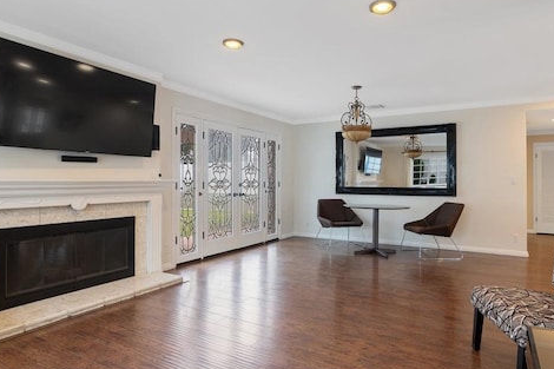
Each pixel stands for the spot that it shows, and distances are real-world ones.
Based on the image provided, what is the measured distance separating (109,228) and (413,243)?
193 inches

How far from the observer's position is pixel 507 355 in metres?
2.27

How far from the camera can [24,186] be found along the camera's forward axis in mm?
3188

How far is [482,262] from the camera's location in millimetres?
4873

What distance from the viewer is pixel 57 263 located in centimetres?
354

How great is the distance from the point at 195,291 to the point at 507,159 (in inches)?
200

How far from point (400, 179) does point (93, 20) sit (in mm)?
5219

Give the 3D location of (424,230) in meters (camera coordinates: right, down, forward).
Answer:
(2.26, 0.70, 5.07)

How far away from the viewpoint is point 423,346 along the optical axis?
243cm

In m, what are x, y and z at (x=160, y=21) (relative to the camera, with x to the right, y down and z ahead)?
(-0.96, -1.37, 2.98)

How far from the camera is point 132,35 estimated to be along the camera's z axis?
3294mm

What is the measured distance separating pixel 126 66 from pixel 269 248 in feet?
11.9

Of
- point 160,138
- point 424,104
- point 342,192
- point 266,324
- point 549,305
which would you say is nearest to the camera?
point 549,305

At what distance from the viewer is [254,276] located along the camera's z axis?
4.36 metres

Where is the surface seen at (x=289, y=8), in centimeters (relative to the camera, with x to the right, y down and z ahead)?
(10, -135, 264)

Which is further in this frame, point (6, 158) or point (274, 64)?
point (274, 64)

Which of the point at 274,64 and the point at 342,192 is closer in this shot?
the point at 274,64

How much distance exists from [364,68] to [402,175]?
2.87 m

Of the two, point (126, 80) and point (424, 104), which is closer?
point (126, 80)

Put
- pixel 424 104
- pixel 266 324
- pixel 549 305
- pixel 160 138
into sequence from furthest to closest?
pixel 424 104, pixel 160 138, pixel 266 324, pixel 549 305

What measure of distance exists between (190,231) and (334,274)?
221cm

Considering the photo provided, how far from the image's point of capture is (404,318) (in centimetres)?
292

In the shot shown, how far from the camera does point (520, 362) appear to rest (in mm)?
1750
